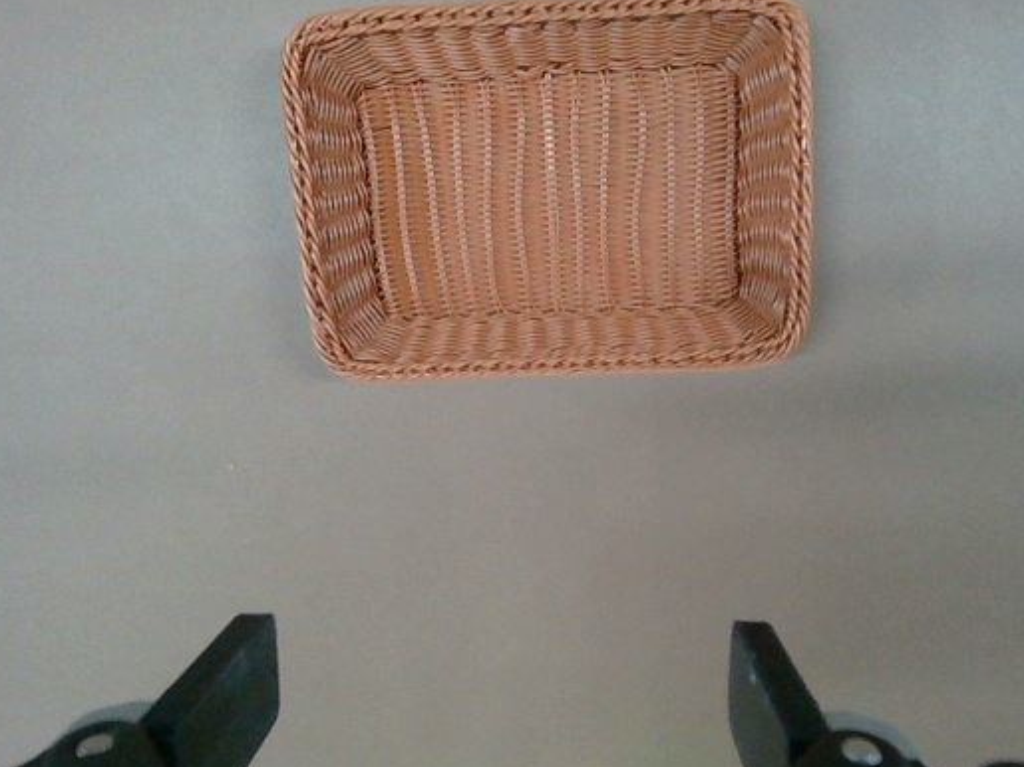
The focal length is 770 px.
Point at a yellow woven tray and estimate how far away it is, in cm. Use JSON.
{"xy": [541, 185], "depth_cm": 57.2}
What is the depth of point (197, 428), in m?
0.62
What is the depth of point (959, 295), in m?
0.58
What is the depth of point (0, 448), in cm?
63.0
